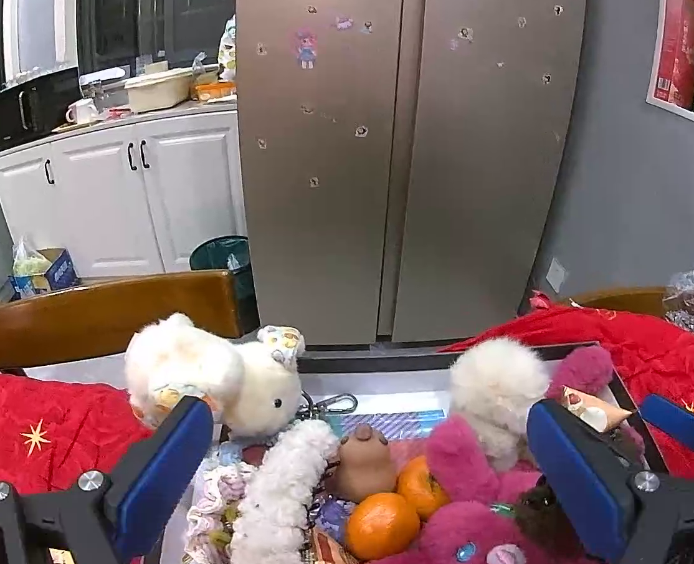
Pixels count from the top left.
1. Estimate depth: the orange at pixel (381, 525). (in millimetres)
153
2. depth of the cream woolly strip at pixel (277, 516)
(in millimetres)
135
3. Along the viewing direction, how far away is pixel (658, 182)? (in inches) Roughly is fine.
26
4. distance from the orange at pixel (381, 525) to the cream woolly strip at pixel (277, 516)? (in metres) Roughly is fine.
0.05
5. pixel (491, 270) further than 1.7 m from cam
No
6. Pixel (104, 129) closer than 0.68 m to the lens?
No
